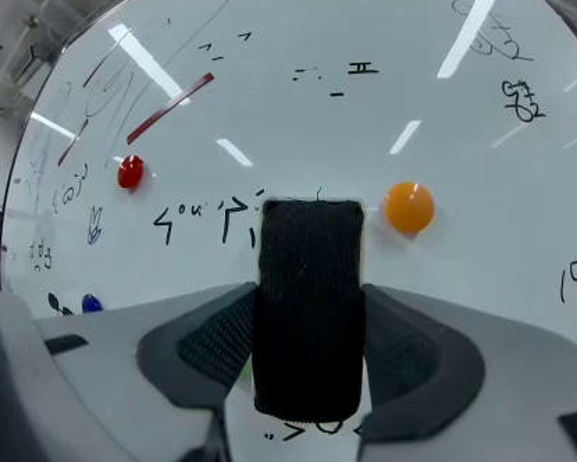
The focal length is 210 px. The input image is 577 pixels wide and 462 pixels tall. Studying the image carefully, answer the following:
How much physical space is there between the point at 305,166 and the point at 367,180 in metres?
0.04

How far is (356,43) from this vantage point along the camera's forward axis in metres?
0.12

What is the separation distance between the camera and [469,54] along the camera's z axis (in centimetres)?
10.2

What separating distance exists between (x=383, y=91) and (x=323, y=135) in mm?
59

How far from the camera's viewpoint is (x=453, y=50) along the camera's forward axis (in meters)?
0.11

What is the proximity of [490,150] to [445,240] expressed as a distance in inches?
2.97

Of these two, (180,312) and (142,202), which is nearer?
(180,312)

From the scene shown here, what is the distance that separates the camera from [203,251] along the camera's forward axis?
14.2 cm

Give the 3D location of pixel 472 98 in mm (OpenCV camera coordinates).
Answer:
(141, -95, 104)

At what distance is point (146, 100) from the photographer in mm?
170

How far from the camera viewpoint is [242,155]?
0.460ft

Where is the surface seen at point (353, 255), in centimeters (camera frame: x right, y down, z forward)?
(3.2, 1.3, 10.2)

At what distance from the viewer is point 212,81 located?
15.3 centimetres

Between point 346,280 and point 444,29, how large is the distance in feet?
0.78

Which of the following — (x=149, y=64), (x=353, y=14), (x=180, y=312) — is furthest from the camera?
(x=149, y=64)

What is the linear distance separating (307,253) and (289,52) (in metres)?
0.17

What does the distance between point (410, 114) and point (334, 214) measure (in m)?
0.09

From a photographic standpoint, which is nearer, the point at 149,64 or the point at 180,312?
the point at 180,312

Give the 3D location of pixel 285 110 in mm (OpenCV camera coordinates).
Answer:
(-3, -86, 135)

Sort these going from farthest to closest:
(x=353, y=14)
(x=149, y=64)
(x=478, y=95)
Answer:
(x=149, y=64)
(x=353, y=14)
(x=478, y=95)

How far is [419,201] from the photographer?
10.4 cm

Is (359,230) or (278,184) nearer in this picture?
(359,230)

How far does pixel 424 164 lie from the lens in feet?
0.37
